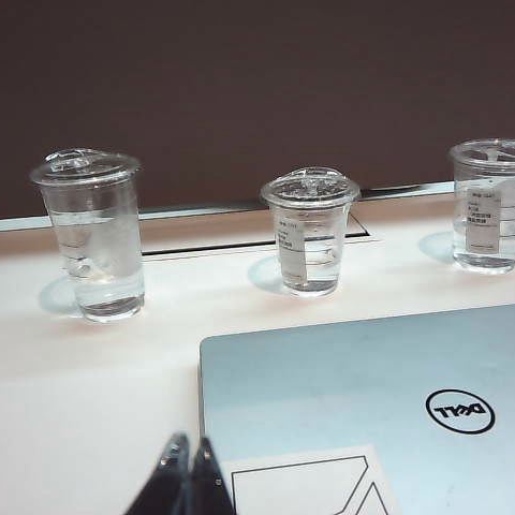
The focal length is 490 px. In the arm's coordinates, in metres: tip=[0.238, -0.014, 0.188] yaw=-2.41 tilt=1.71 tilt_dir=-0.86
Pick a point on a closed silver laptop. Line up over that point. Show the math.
Closed silver laptop: pixel (392, 387)
Going straight down, the gripper lands: below the picture
Error right in the picture ≈ 0.102 m
Error up in the picture ≈ 0.209 m
Picture right, in the arm's axes = (cos(yaw), sin(yaw)) = (cos(-2.41), sin(-2.41)) = (-0.744, -0.668)
Picture up, in the arm's axes = (-sin(yaw), cos(yaw)) = (0.668, -0.744)
Move = error right * picture right + error up * picture up = 0.102 * (-0.744, -0.668) + 0.209 * (0.668, -0.744) = (0.064, -0.224) m
Target = tip + move = (0.238, -0.014) + (0.064, -0.224) = (0.302, -0.238) m
Length of the move = sqrt(0.064^2 + (-0.224)^2) = 0.233 m
Already lined up (within 0.02 m)? 0.233 >= 0.02, so no
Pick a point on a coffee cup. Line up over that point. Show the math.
Coffee cup: pixel (308, 230)
Going straight down, the gripper lands: below the picture
Error right in the picture ≈ 0.067 m
Error up in the picture ≈ 0.359 m
Picture right, in the arm's axes = (cos(yaw), sin(yaw)) = (cos(-2.41), sin(-2.41)) = (-0.744, -0.668)
Picture up, in the arm's axes = (-sin(yaw), cos(yaw)) = (0.668, -0.744)
Move = error right * picture right + error up * picture up = 0.067 * (-0.744, -0.668) + 0.359 * (0.668, -0.744) = (0.190, -0.312) m
Target = tip + move = (0.238, -0.014) + (0.190, -0.312) = (0.428, -0.326) m
Length of the move = sqrt(0.190^2 + (-0.312)^2) = 0.365 m
Already lined up (within 0.02 m)? 0.365 >= 0.02, so no
